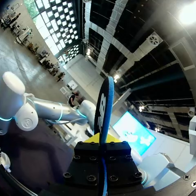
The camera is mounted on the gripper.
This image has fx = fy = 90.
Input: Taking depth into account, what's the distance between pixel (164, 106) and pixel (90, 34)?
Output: 836 centimetres
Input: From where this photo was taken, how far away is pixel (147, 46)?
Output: 341 centimetres
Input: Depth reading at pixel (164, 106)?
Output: 504 centimetres
